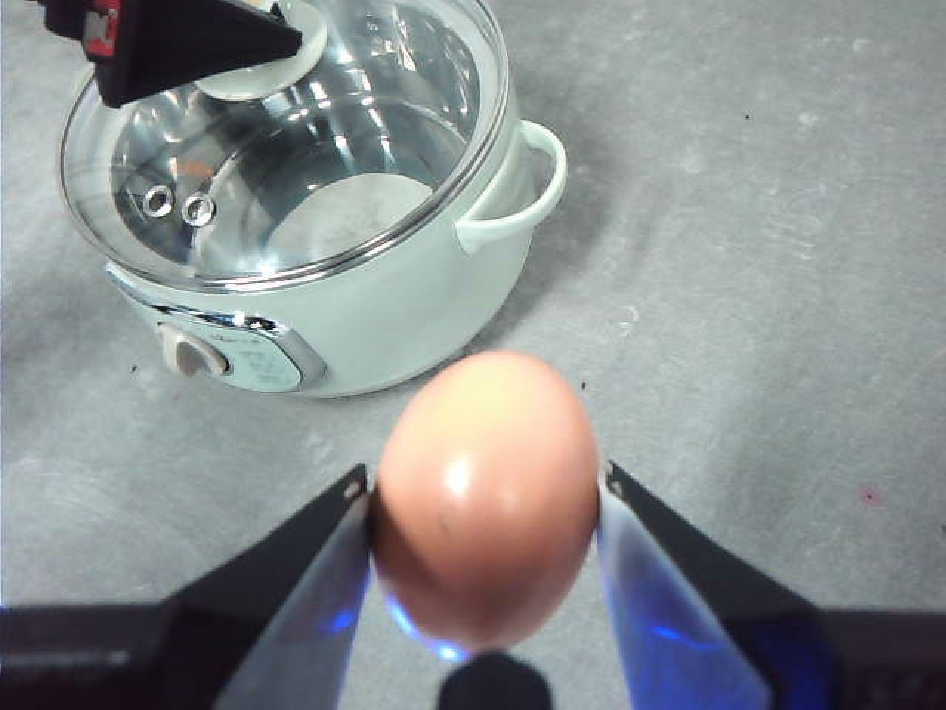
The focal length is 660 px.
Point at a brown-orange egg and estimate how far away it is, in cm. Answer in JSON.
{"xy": [484, 496], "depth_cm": 10.6}
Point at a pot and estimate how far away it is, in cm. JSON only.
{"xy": [355, 320], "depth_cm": 32.5}
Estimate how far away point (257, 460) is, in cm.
40.8
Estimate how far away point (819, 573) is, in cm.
33.4
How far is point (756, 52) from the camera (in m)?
0.505
